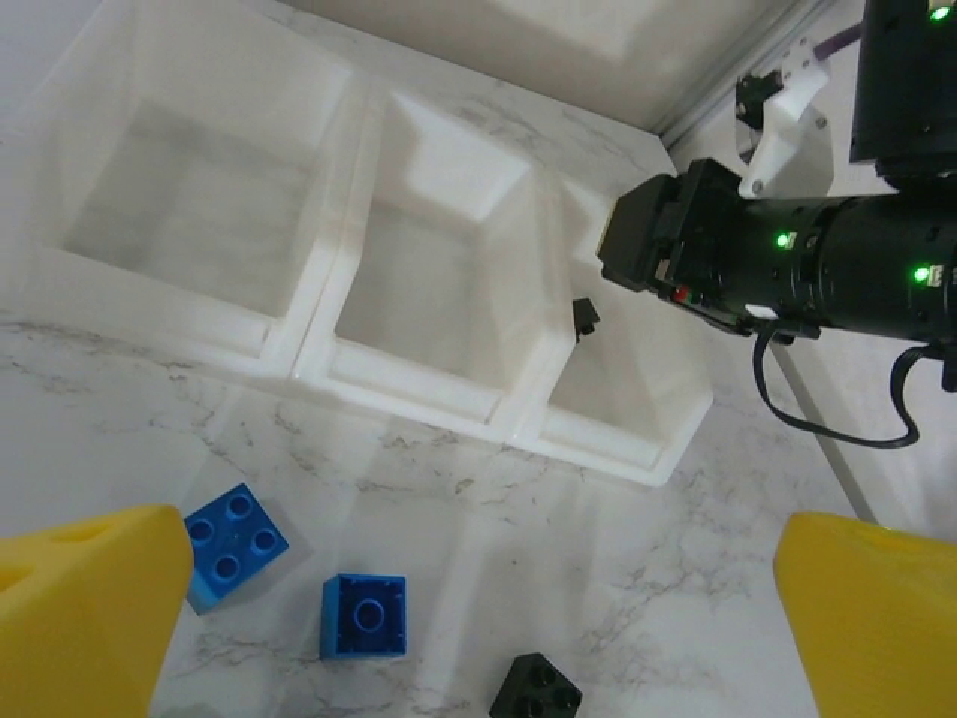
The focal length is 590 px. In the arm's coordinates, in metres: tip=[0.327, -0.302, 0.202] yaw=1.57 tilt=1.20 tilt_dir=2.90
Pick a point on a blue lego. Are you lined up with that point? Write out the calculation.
Blue lego: pixel (237, 542)
Going straight down, the gripper lands at: (223, 666)
Error right in the image: about -0.013 m (as if seen from straight overhead; perspective puts the point's pixel right of the landing spot)
Error up in the image: about 0.037 m
Image right, in the arm's axes = (cos(yaw), sin(yaw)) = (cos(1.57), sin(1.57)) = (0.001, 1.000)
Image up, in the arm's axes = (-sin(yaw), cos(yaw)) = (-1.000, 0.001)
Move = error right * image right + error up * image up = -0.013 * (0.001, 1.000) + 0.037 * (-1.000, 0.001) = (-0.037, -0.013) m
Target = tip + move = (0.327, -0.302) + (-0.037, -0.013) = (0.290, -0.315) m
Distance to move = sqrt((-0.037)^2 + (-0.013)^2) = 0.039 m
Lined up (within 0.02 m)? 0.039 >= 0.02, so no
